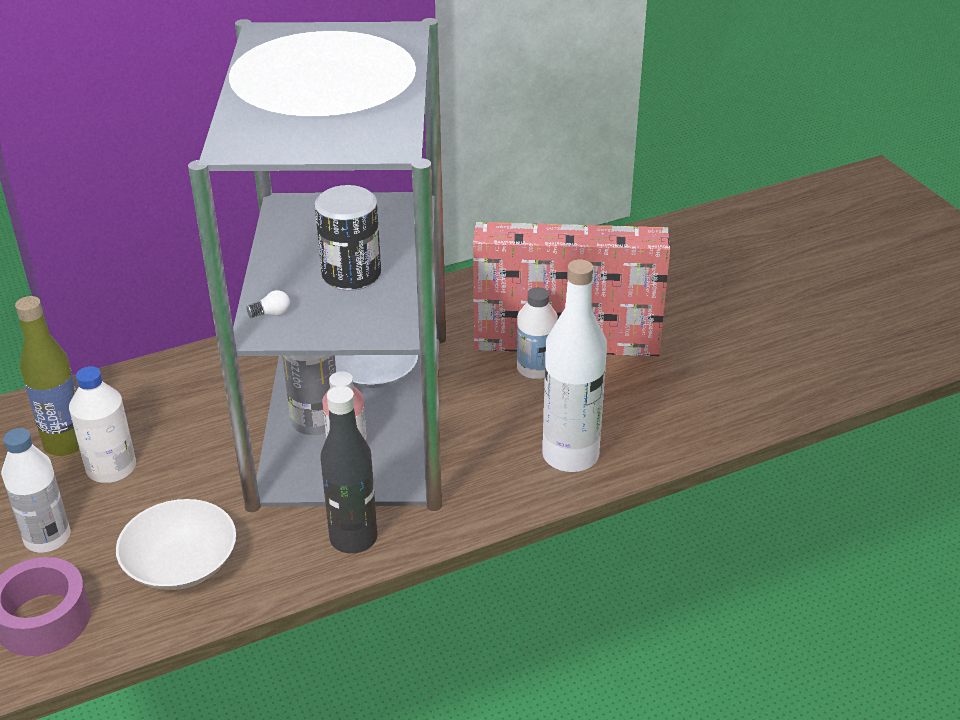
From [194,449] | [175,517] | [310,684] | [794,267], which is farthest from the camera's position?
[310,684]

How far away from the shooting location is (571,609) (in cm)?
238.5

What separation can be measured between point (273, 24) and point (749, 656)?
53.68 inches

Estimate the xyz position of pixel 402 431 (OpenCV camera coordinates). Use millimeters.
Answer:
(-105, 97, 1776)

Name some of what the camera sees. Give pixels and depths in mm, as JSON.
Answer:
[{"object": "can", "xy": [348, 237], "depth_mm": 1555}, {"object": "bulb", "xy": [270, 305], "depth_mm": 1549}]

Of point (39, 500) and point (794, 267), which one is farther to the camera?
point (794, 267)

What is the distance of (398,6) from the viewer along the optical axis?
263.6 centimetres

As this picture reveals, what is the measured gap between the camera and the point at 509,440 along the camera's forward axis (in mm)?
1772

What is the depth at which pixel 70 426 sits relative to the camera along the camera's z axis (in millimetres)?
1730

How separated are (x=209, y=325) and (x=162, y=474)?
47.13 inches

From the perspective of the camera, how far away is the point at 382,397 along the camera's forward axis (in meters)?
1.831

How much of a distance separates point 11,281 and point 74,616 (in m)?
1.891

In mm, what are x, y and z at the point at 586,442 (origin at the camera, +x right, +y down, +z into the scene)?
(138, 107, 1696)

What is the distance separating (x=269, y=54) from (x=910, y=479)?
168.3 centimetres

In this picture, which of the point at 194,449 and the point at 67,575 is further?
the point at 194,449

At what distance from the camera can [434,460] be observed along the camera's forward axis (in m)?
1.614

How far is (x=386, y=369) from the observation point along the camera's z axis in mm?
1873

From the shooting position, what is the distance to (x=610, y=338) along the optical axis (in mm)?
1895
